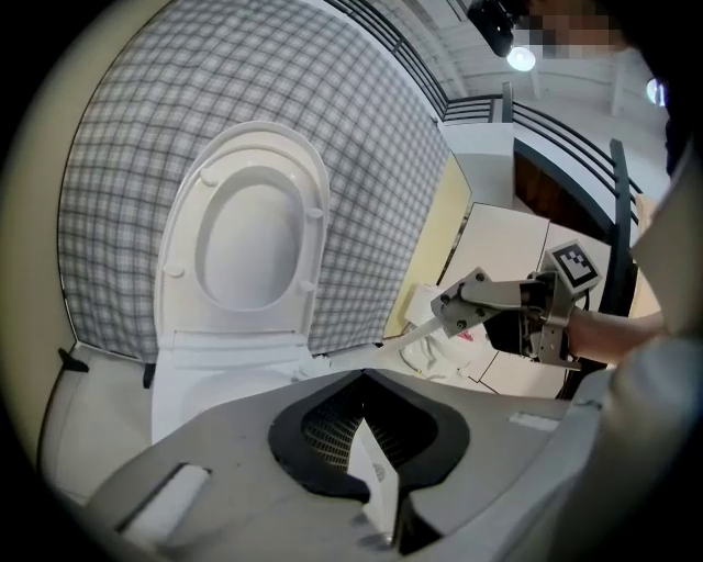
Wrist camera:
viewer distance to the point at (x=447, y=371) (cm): 109.5
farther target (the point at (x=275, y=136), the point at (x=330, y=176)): point at (x=330, y=176)
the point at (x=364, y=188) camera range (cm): 73.1
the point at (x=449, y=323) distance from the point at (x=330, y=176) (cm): 67.9
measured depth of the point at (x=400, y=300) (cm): 132.5
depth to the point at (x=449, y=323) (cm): 20.2
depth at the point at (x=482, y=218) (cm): 147.5
